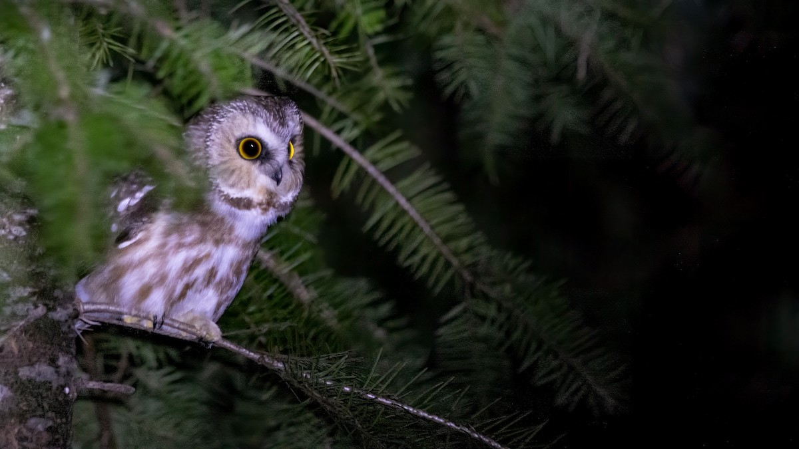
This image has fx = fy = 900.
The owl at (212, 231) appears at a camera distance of 20.9 inches.
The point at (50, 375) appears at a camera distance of 15.0 inches.
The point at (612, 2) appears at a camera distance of 18.1 inches.
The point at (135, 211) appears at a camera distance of 20.3 inches.
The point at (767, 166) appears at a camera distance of 25.7 inches.
